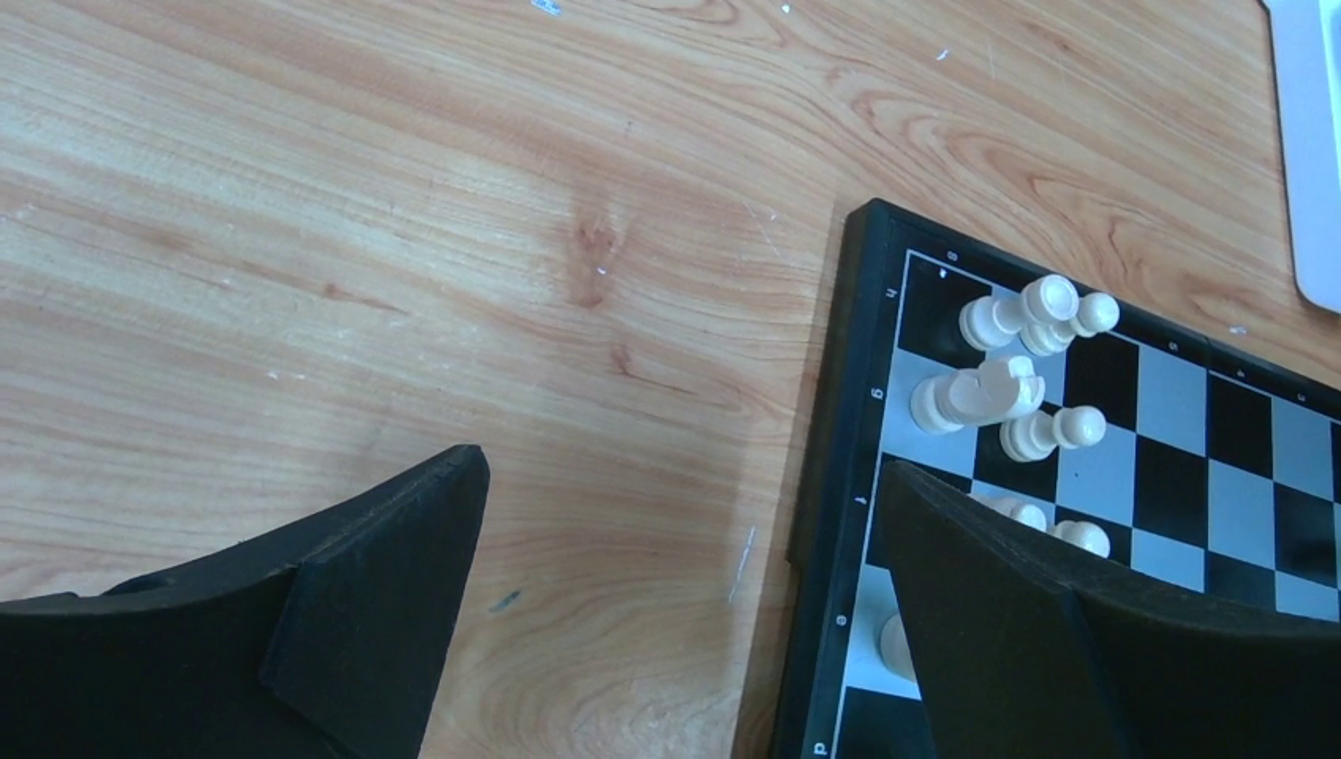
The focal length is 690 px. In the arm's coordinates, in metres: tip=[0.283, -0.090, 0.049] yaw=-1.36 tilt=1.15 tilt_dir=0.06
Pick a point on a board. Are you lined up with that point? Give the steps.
Board: pixel (1208, 478)
Where the gripper would land if lowered vertically: (634, 488)
Offset right in the picture ≈ 0.197 m
Offset up in the picture ≈ 0.012 m
Picture right, in the arm's axes = (cos(yaw), sin(yaw)) = (cos(-1.36), sin(-1.36)) = (0.209, -0.978)
Picture up, in the arm's axes = (-sin(yaw), cos(yaw)) = (0.978, 0.209)
Move = offset right × picture right + offset up × picture up = 0.197 × (0.209, -0.978) + 0.012 × (0.978, 0.209) = (0.053, -0.190) m
Target = tip + move = (0.283, -0.090) + (0.053, -0.190) = (0.336, -0.280) m
Distance to move = √(0.053² + (-0.190)²) = 0.197 m
Lined up (within 0.02 m)? 0.197 ≥ 0.02, so no
